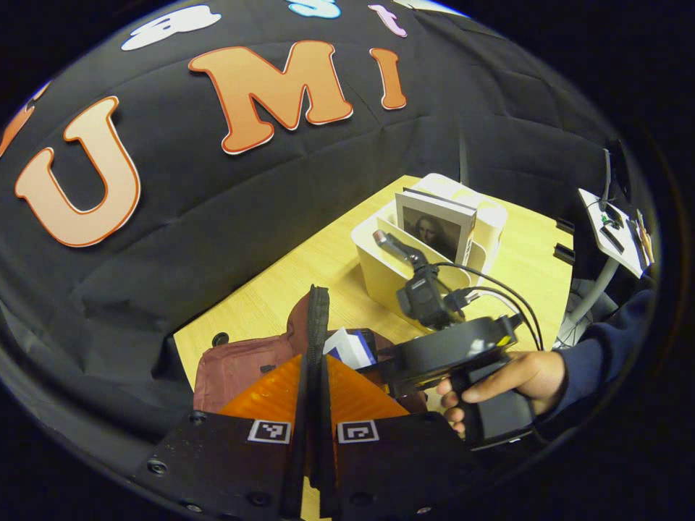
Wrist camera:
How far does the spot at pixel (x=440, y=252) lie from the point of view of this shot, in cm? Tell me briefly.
The spot at pixel (x=440, y=252) is at a depth of 44.5 cm.
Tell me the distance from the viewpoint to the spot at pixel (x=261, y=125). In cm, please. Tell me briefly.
The range from the camera to the spot at pixel (x=261, y=125) is 39.9 cm.
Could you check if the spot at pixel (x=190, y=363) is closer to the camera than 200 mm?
No
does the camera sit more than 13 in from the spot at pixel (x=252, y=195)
Yes
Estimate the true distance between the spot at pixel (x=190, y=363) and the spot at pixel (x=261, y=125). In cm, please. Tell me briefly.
Going straight from the spot at pixel (x=190, y=363) to the spot at pixel (x=261, y=125) covers 72.6 cm.
